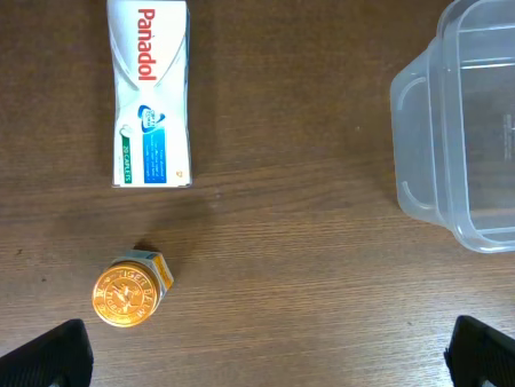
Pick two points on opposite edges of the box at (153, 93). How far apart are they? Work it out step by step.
Real size ≈ 4.4 cm
Opposite edges: (116, 94), (185, 93)
Size in pixels = √((185 - 116)² + (94 - 93)²) = 69 px
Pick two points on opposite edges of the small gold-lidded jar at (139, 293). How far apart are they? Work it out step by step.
Real size ≈ 3.7 cm
Opposite edges: (110, 267), (155, 308)
Size in pixels = √((155 - 110)² + (308 - 267)²) = 61 px
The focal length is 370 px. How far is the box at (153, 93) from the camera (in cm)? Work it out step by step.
Distance from the camera = focal length × real size / size in pixels = 370 × 4.4 / 69 = 23.6 cm
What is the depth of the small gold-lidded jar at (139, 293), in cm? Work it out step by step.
Distance from the camera = focal length × real size / size in pixels = 370 × 3.7 / 61 = 22.4 cm
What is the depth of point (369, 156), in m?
0.286
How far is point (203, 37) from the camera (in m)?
0.271
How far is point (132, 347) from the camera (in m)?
0.277
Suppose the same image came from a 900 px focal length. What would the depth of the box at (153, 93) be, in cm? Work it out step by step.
Distance from the camera = focal length × real size / size in pixels = 900 × 4.4 / 69 = 57.4 cm
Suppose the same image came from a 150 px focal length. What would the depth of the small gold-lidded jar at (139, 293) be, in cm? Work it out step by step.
Distance from the camera = focal length × real size / size in pixels = 150 × 3.7 / 61 = 9.1 cm
